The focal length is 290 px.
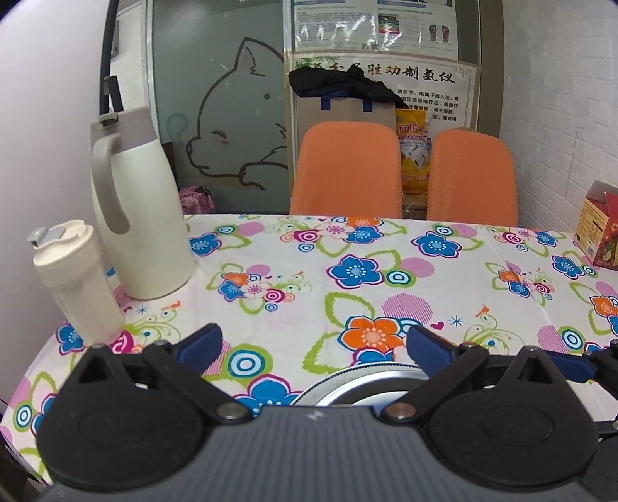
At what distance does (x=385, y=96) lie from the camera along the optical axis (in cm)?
103.4

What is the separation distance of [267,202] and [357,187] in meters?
0.804

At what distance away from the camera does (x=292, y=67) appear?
1.160 m

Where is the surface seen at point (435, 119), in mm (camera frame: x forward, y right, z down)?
(1207, 564, -671)

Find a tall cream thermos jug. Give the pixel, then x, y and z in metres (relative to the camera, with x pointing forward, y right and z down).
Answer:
(136, 208), at (0.291, -0.219, -0.058)

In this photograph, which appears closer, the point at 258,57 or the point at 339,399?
the point at 339,399

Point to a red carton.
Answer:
(599,227)

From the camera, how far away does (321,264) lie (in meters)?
0.425

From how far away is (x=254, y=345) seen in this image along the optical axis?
29.6cm

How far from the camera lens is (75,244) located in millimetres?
214

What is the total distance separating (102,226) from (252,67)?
4.245 ft

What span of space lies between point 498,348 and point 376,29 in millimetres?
1371

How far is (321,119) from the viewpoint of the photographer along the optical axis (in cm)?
110.6

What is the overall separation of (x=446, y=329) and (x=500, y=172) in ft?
2.808

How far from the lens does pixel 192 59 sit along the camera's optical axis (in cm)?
117.8

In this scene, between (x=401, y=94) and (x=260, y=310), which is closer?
(x=260, y=310)

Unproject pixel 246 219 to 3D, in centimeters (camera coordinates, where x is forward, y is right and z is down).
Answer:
(56.8, -14.8, -7.7)

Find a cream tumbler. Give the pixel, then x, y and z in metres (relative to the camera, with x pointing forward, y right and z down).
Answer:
(73,277), at (0.214, -0.252, 0.021)

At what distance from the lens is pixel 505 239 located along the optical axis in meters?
0.484

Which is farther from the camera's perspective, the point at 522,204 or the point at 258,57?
the point at 258,57
